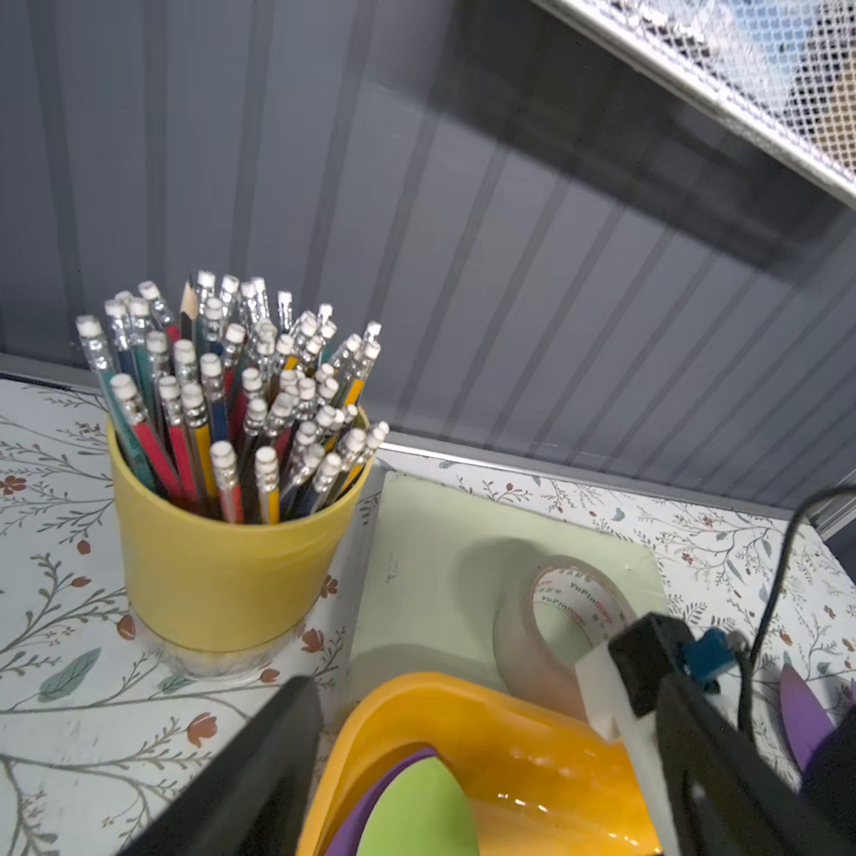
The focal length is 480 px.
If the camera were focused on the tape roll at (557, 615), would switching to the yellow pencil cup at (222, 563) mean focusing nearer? Yes.
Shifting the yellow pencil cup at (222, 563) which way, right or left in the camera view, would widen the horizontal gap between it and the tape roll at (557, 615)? Left.
